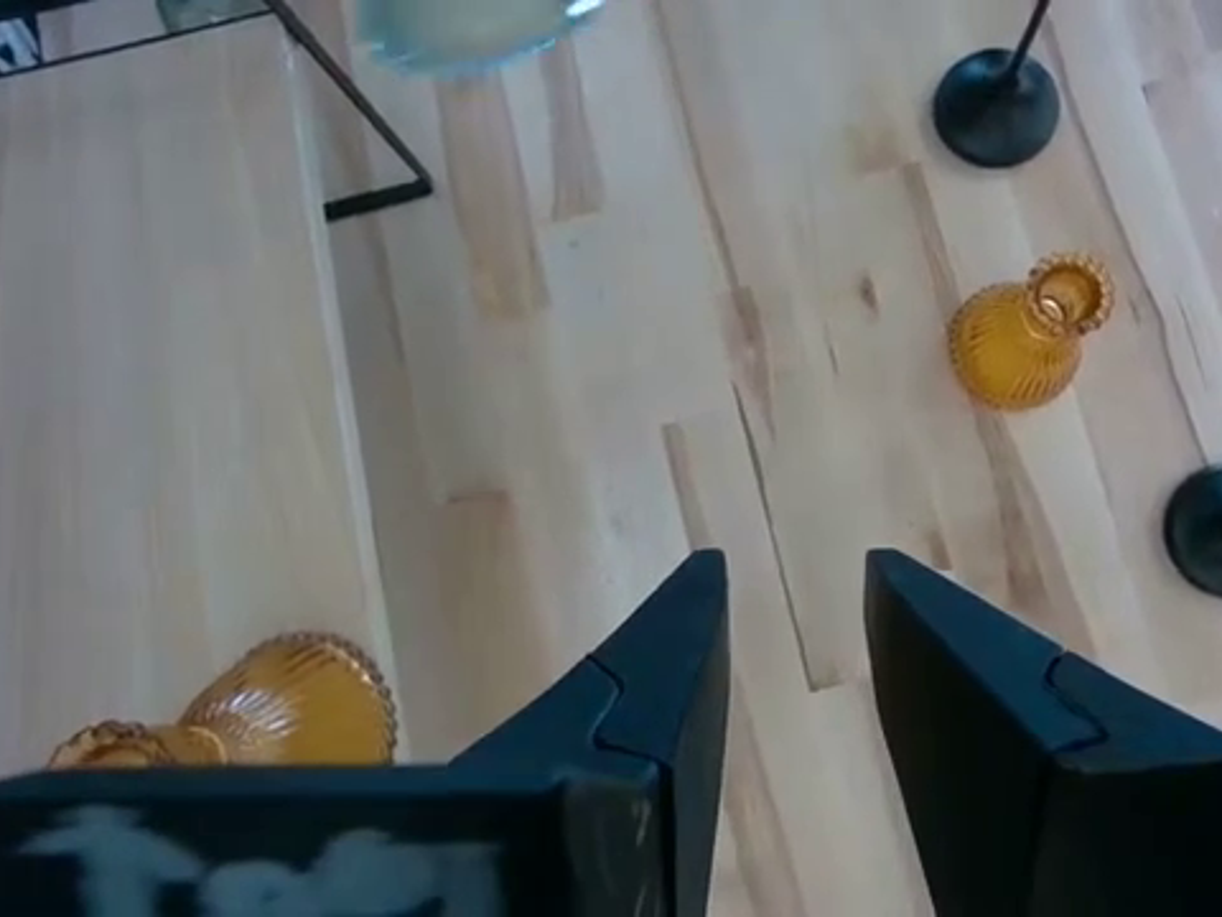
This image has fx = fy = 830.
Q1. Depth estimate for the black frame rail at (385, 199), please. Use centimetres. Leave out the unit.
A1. 47.6

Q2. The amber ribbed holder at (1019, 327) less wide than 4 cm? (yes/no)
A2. no

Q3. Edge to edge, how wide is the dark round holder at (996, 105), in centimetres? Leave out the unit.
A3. 6.8

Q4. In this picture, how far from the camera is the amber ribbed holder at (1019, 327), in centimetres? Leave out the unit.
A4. 39.7

